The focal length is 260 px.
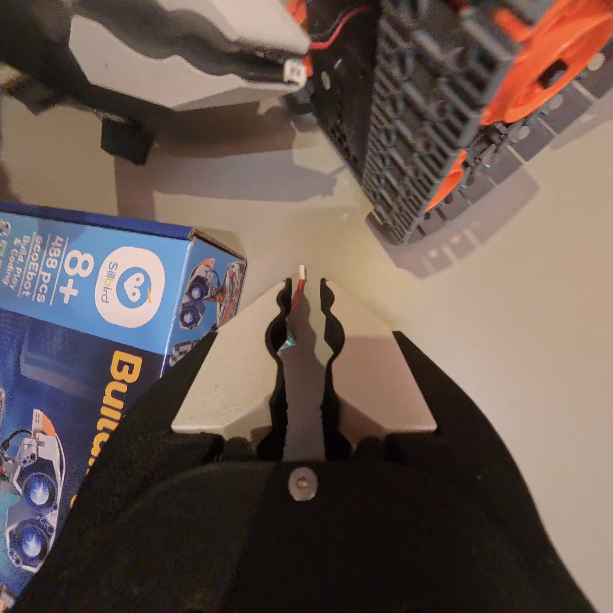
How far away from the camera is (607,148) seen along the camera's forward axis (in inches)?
5.31

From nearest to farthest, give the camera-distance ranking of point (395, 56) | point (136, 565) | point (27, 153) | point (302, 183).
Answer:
1. point (136, 565)
2. point (395, 56)
3. point (302, 183)
4. point (27, 153)

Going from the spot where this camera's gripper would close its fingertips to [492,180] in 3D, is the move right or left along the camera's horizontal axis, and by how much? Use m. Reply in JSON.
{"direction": "right", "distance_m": 0.091}

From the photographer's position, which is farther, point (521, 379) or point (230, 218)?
point (230, 218)

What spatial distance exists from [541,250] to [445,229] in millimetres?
49

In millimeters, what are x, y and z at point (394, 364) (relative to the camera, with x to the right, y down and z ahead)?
(28, 18, 81)

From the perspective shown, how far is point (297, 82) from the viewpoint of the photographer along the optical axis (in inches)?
4.09

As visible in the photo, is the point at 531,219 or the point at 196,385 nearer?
the point at 196,385

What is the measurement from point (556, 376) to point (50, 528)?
10.81 inches

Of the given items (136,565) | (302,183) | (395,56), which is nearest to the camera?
(136,565)

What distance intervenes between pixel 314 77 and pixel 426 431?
0.568 feet

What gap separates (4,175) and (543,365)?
47.7 centimetres

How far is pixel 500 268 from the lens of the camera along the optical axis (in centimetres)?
14.3

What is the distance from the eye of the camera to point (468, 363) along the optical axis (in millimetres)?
143

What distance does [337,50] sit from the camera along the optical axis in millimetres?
108

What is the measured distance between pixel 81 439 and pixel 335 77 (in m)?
0.221

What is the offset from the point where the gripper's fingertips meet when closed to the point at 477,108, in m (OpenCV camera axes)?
(0.037, -0.029, -0.096)

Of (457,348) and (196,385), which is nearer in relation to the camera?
(196,385)

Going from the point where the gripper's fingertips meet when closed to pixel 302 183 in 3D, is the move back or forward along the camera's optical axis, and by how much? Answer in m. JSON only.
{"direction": "forward", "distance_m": 0.025}

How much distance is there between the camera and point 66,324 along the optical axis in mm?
145

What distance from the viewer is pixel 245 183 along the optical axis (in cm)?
19.0

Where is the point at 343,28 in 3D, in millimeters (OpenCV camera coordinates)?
(14, -108, 100)

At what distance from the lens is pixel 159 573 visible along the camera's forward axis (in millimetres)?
39

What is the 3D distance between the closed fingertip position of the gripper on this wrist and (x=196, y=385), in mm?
93

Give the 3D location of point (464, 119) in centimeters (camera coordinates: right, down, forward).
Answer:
(3.7, -4.4, 6.1)

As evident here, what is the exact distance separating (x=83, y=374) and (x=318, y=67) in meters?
0.202

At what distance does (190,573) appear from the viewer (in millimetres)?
39
